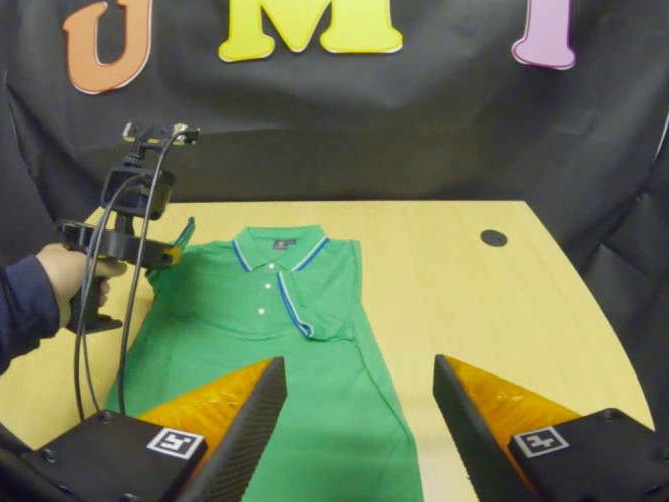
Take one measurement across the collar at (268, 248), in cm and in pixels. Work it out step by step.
True span ≈ 16.2 cm
Opposite edges: (235, 250), (322, 247)
Span in pixels = √((322 − 235)² + (250 − 247)²) = 87 px
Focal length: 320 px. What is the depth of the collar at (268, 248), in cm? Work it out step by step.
Depth = focal length × true span ÷ span in pixels = 320 × 16.2 ÷ 87 = 59.6 cm
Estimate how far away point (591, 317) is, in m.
0.402
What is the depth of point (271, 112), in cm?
58.4
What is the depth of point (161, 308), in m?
0.428
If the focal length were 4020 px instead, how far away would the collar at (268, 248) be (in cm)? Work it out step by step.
Depth = focal length × true span ÷ span in pixels = 4020 × 16.2 ÷ 87 = 748.6 cm
